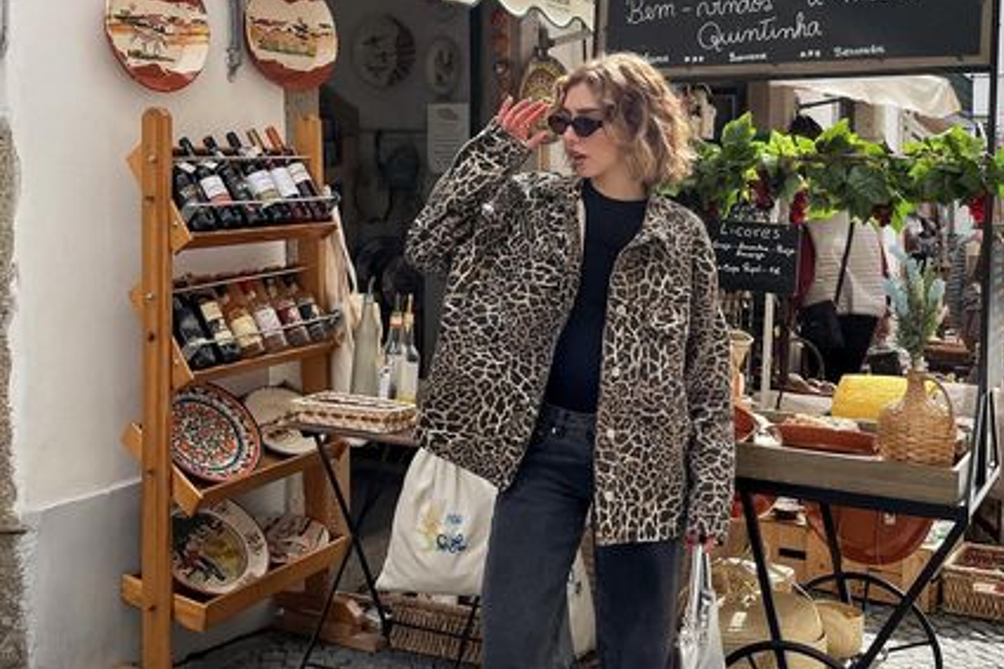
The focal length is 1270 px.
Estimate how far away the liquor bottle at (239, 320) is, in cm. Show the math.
Edges: (228, 288), (255, 356)
Physical span ≈ 24.9 cm
Apparent span = √((255 − 228)² + (356 − 288)²) = 73 px
Depth = focal length × physical span / apparent span = 1270 × 24.9 / 73 = 433.2 cm
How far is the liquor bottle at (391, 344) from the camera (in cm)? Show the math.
Edges: (399, 301), (388, 399)
Physical span ≈ 35.9 cm
Apparent span = √((399 − 388)² + (399 − 301)²) = 99 px
Depth = focal length × physical span / apparent span = 1270 × 35.9 / 99 = 460.5 cm
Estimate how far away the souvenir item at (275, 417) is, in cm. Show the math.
Edges: (268, 385), (289, 456)
Physical span ≈ 27.3 cm
Apparent span = √((289 − 268)² + (456 − 385)²) = 74 px
Depth = focal length × physical span / apparent span = 1270 × 27.3 / 74 = 468.5 cm
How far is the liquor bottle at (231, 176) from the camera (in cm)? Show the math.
Edges: (213, 137), (223, 226)
Physical span ≈ 30.6 cm
Apparent span = √((223 − 213)² + (226 − 137)²) = 90 px
Depth = focal length × physical span / apparent span = 1270 × 30.6 / 90 = 431.8 cm
